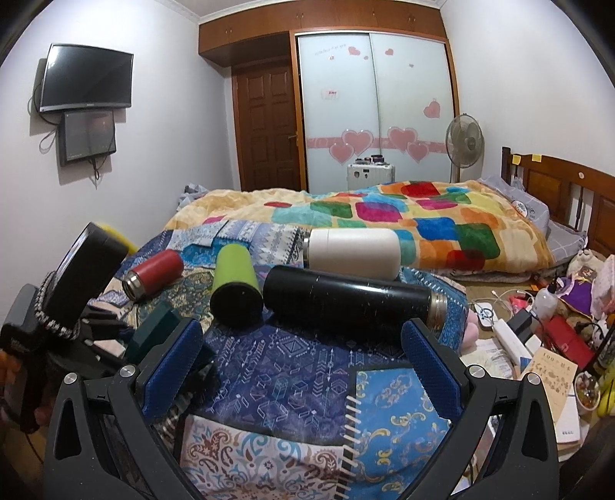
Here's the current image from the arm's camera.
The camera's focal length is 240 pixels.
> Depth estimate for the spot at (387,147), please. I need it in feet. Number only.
6.3
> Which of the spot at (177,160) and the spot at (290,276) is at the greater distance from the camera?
spot at (177,160)
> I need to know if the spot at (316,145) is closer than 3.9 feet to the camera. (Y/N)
N
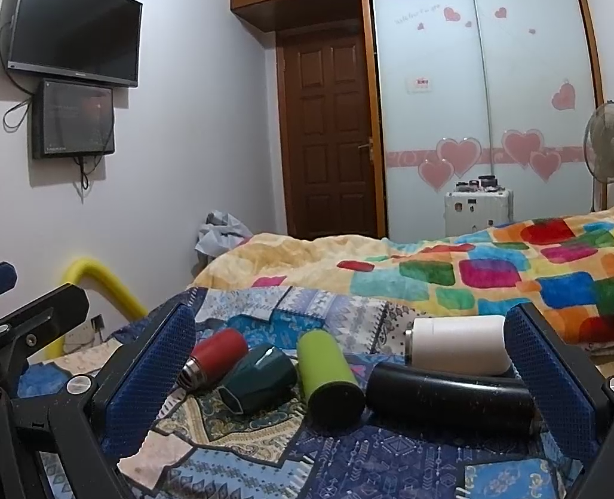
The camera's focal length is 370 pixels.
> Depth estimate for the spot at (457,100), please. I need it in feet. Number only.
6.7
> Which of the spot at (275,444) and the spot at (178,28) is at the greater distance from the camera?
spot at (178,28)
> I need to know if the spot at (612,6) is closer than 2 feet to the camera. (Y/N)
N
